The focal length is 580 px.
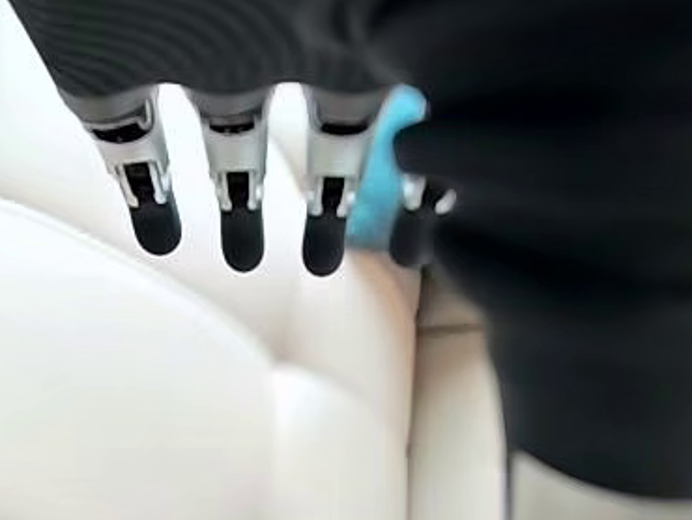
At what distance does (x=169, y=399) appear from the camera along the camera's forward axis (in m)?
0.368

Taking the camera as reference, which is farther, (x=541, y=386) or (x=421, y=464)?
(x=421, y=464)

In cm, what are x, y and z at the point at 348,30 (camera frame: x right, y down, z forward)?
(0.0, -2.4, 6.9)

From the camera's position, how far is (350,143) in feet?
0.424

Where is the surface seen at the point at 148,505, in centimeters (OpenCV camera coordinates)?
(-12.1, 15.1, 33.7)

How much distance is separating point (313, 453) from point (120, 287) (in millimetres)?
223

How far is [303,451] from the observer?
47.4 centimetres

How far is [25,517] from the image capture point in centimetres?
28.1

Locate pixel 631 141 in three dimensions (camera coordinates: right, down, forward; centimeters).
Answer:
(2.3, -0.9, 5.1)

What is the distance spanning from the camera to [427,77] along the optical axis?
0.062 metres

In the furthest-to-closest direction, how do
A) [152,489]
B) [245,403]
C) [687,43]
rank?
[245,403], [152,489], [687,43]

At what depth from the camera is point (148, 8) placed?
7.5cm

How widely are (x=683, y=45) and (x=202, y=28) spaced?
53 millimetres

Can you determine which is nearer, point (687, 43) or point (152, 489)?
point (687, 43)

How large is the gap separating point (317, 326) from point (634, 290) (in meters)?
0.480

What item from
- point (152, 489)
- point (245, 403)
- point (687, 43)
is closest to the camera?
point (687, 43)

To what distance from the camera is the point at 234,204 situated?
18.1 cm

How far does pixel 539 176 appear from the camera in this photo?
0.055 m

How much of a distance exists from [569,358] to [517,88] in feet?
0.086

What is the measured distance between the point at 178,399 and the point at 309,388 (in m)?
0.148

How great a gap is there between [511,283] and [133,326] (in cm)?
33.7

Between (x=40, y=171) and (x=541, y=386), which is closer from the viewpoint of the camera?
(x=541, y=386)

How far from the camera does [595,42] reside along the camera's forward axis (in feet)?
0.166
